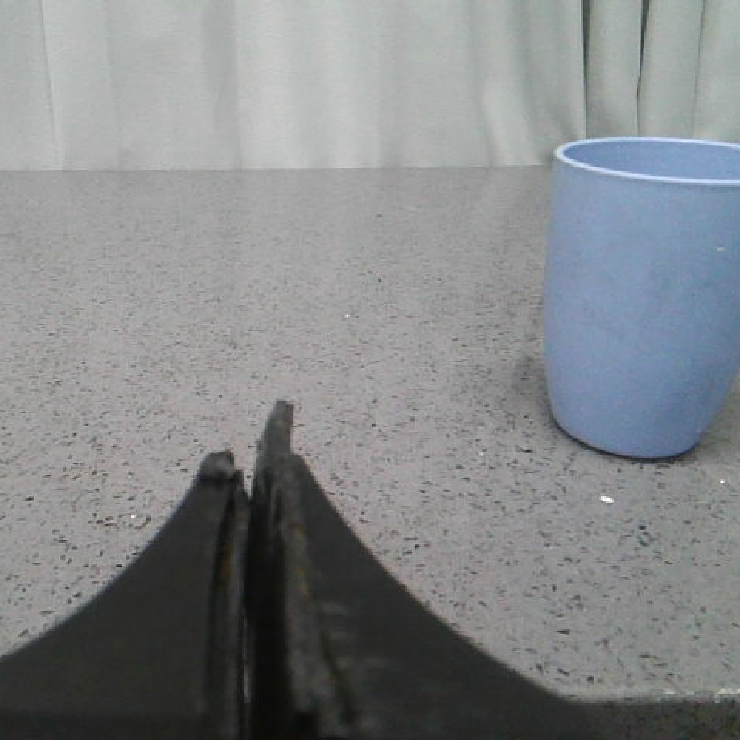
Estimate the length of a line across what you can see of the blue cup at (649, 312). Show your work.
Real size: about 12.0 cm
Endpoints: (649, 139), (649, 457)
Apparent size = 457 - 139 = 318 px
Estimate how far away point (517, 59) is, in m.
0.729
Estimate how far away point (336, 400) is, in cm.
32.5
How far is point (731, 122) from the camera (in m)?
0.750
